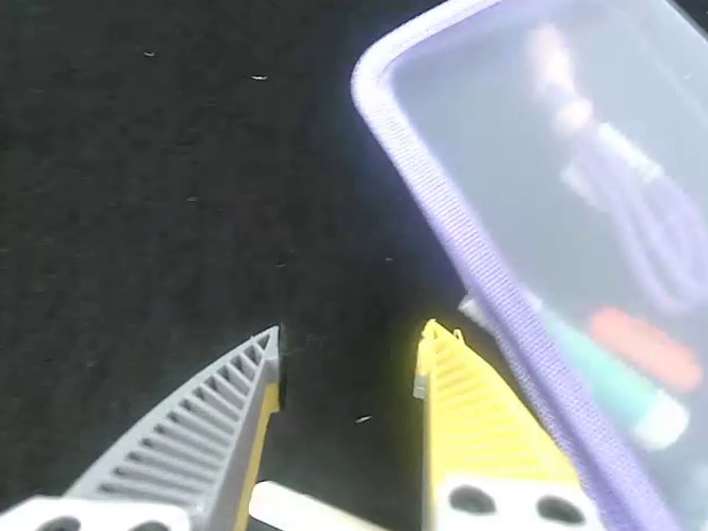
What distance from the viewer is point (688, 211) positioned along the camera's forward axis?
0.22m

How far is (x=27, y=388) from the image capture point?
0.595ft

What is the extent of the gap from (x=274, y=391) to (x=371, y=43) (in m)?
0.17

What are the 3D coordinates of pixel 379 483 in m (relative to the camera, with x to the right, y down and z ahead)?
(0.009, 0.076, 0.183)

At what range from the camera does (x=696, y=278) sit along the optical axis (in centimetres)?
21.1

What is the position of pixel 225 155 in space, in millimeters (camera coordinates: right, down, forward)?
(-53, -45, 211)

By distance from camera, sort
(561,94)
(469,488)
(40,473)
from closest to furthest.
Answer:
(469,488) < (40,473) < (561,94)

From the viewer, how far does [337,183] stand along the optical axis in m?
0.21

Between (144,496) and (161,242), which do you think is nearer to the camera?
(144,496)

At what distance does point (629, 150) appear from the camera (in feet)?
0.74

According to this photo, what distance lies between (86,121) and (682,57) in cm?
26.3

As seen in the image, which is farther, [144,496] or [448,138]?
[448,138]

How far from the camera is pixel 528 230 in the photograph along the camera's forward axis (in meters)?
0.21

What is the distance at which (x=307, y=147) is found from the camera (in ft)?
0.70

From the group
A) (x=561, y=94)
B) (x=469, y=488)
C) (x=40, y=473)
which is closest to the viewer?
(x=469, y=488)

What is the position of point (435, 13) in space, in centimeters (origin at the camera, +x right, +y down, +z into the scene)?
(3.6, -11.1, 23.0)

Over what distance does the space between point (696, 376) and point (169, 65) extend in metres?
0.24

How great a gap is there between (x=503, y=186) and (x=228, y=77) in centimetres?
12.5

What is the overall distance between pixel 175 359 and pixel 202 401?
0.09 metres

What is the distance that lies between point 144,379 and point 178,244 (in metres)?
0.05

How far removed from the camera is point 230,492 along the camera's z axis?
8.6 centimetres

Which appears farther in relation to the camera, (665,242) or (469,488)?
(665,242)

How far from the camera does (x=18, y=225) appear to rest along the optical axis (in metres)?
0.20
